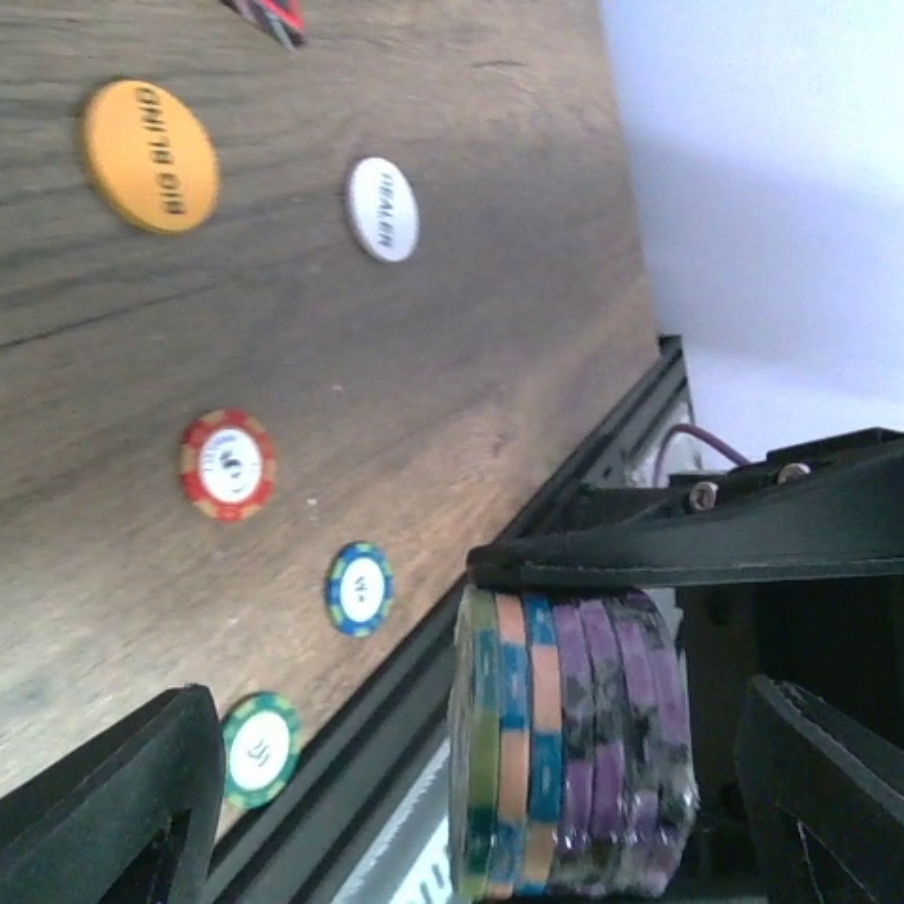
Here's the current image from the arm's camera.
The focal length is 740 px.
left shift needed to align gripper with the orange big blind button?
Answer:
yes
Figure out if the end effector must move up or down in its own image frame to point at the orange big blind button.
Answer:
up
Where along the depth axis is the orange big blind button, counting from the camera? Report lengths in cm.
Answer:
23.8 cm
